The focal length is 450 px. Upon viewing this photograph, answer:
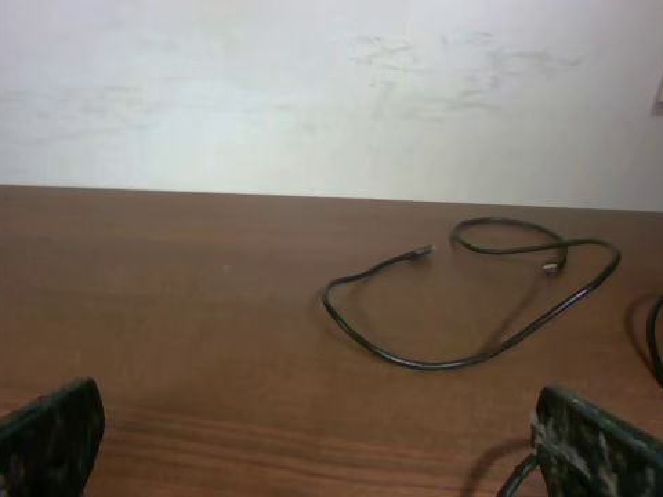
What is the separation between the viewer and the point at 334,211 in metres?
0.593

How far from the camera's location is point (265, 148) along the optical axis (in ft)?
1.988

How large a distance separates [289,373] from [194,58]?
42.3 cm

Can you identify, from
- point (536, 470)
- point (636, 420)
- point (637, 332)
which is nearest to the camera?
point (536, 470)

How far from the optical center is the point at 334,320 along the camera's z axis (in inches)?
15.55

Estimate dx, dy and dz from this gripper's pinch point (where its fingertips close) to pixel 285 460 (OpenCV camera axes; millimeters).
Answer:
(-26, 97, 181)

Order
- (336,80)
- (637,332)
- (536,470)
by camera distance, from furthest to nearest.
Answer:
(336,80)
(637,332)
(536,470)

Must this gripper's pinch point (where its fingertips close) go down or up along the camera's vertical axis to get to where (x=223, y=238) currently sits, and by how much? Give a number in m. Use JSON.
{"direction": "up", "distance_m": 0.047}

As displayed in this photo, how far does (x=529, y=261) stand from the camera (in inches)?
19.09

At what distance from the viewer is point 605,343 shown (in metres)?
0.372

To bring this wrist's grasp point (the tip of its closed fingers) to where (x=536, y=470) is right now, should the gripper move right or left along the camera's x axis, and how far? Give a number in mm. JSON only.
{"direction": "right", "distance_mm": 126}

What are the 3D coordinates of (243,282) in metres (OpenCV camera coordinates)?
(-0.088, 0.034, 0.447)

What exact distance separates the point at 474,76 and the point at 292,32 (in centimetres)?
22.4

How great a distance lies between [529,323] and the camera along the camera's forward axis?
1.291 ft

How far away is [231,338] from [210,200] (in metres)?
0.301

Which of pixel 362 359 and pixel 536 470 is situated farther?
pixel 362 359

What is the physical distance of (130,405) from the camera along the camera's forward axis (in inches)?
12.26

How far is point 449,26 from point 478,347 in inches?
14.39

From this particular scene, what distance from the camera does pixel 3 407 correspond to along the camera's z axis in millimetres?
308

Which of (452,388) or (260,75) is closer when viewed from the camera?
(452,388)

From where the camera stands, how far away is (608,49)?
50.9cm

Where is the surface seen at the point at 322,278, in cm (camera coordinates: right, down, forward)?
(-0.9, 3.0, 45.5)

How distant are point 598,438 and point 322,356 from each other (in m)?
0.291

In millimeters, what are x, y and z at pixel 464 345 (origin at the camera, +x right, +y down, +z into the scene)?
(109, 80, 369)

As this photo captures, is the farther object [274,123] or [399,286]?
[274,123]

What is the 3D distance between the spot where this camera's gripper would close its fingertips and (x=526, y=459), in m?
0.227

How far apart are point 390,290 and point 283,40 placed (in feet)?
1.081
